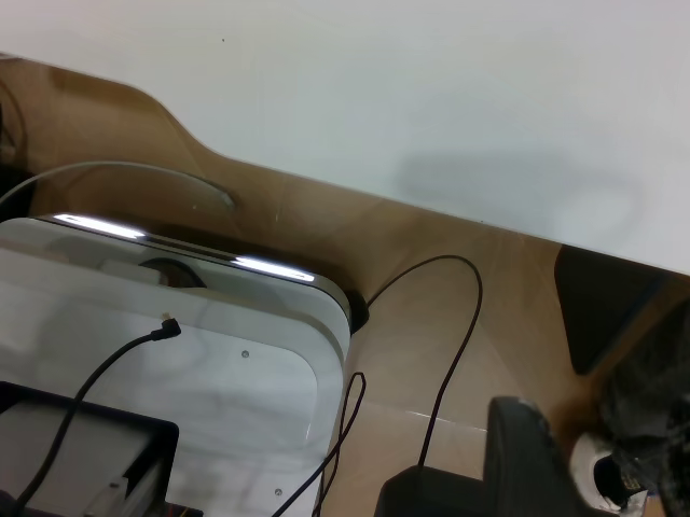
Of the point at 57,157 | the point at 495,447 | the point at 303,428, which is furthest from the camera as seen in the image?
the point at 57,157

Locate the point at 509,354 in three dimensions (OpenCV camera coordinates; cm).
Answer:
(24.8, 13.3, 96.0)

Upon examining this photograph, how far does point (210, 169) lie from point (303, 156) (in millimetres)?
550

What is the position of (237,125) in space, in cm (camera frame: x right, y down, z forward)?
(-5.7, -7.8, 37.1)

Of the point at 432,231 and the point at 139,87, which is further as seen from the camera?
the point at 432,231

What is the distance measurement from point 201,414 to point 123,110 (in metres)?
0.452

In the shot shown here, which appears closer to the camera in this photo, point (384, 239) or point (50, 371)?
point (50, 371)

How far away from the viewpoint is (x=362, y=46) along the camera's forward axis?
1.176 feet

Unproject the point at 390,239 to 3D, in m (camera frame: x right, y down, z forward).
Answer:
(0.073, -0.035, 0.927)

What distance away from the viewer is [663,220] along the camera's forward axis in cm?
37.1

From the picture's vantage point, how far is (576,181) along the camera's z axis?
369 millimetres

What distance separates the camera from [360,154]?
0.371 metres

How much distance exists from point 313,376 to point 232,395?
0.076 m

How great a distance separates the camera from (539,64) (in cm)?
35.6

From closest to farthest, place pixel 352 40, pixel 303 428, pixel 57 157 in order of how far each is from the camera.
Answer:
1. pixel 352 40
2. pixel 303 428
3. pixel 57 157

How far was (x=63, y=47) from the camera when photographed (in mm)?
366

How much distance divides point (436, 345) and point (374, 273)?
143mm

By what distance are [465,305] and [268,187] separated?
0.328 metres

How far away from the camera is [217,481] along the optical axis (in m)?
0.608

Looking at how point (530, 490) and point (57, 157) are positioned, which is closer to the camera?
point (530, 490)

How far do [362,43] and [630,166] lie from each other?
16.2 cm

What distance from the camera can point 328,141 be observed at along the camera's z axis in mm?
370

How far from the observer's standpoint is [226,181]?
0.902 metres
